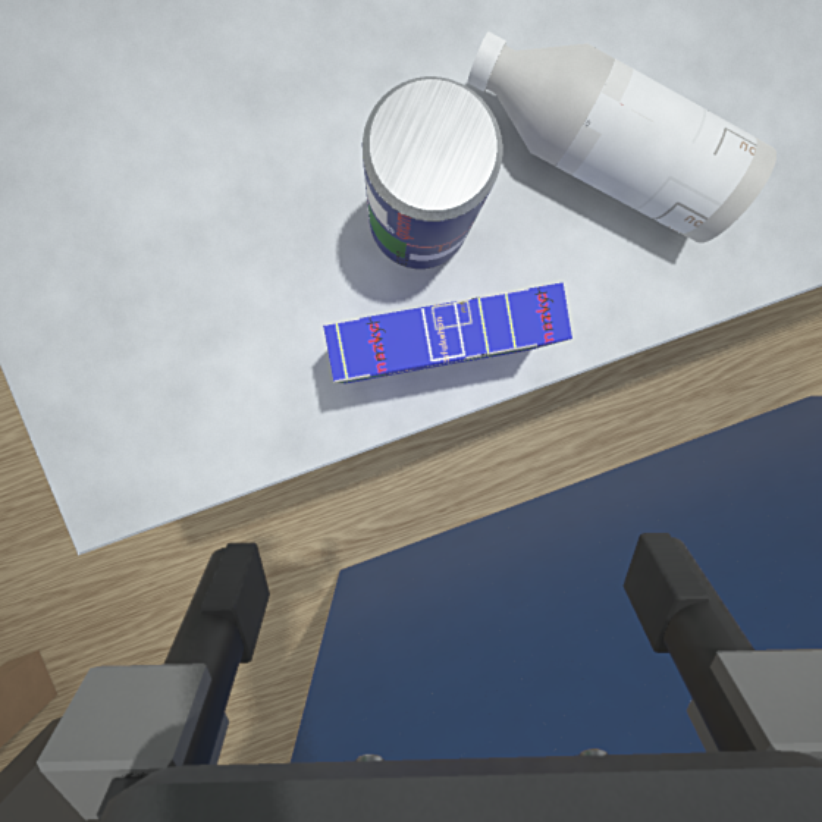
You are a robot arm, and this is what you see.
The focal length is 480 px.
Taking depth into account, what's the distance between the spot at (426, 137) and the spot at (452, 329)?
101 mm.
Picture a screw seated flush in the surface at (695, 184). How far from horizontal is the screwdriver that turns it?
50 deg.
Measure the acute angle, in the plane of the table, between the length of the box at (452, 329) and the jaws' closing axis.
9 deg.
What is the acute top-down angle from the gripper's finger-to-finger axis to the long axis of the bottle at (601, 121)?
27 deg.
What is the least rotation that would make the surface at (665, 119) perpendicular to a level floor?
88 deg.
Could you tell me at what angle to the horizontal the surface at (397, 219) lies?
90 deg.
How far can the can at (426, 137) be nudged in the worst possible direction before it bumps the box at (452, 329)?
39 mm.
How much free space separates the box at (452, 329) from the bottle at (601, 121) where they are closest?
89 mm.
